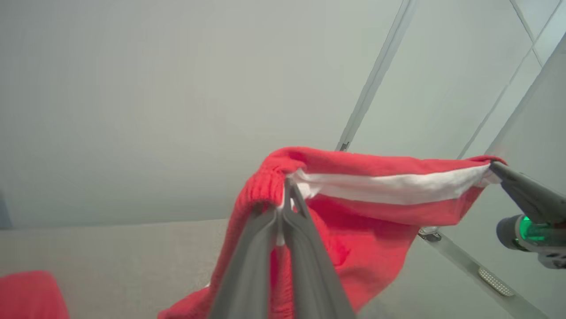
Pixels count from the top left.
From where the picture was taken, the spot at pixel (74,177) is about 493 mm away.
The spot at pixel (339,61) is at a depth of 625 mm.
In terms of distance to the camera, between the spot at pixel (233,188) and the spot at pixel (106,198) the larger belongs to the spot at pixel (233,188).
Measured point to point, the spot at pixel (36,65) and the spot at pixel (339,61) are 670 mm apart.
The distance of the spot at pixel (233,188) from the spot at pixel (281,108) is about 299 mm.
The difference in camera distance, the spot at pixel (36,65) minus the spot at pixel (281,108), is -260 mm.
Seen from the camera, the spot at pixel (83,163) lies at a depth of 488 mm.
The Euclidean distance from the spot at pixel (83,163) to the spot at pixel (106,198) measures 112 mm.
